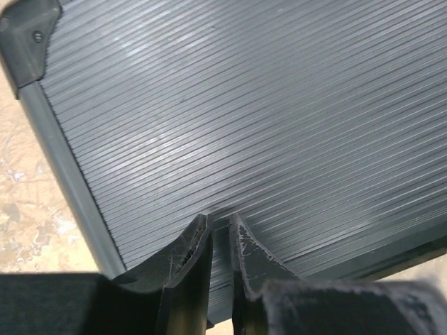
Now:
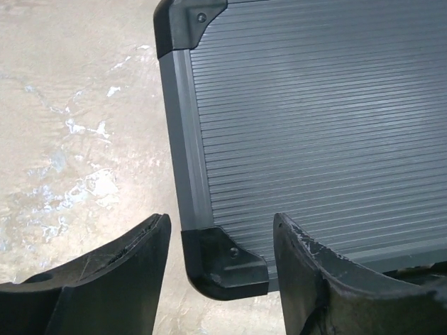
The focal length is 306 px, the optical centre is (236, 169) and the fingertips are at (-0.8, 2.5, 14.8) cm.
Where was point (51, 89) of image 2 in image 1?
out of view
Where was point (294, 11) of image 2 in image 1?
out of view
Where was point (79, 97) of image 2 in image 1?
[9, 144]
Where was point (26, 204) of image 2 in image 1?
[1, 261]
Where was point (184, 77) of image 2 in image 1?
[44, 116]
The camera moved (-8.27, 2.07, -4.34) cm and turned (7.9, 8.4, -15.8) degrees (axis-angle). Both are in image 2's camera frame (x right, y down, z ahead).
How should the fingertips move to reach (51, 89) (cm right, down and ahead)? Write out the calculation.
In image 1: out of view, so can't triangulate
Estimated depth: about 28.2 cm
Right of the camera: about -17.3 cm
Down from the camera: about -7.5 cm
Offset = (right, down, depth) - fingertips = (-17.3, -7.5, 28.2) - (-0.8, 2.5, 14.8) = (-16.5, -10.0, 13.4) cm
Would closing now pinch that exact spot? no
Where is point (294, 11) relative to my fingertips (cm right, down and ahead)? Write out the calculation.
In image 1: out of view, so can't triangulate
Estimated depth: about 19.9 cm
Right of the camera = (x - centre x) * depth / focal length = (294 - 236) * 19.9 / 306 = 3.8 cm
Down from the camera = (y - centre y) * depth / focal length = (11 - 169) * 19.9 / 306 = -10.3 cm
Offset = (right, down, depth) - fingertips = (3.8, -10.3, 19.9) - (-0.8, 2.5, 14.8) = (4.6, -12.8, 5.1) cm
Would closing now pinch that exact spot? no
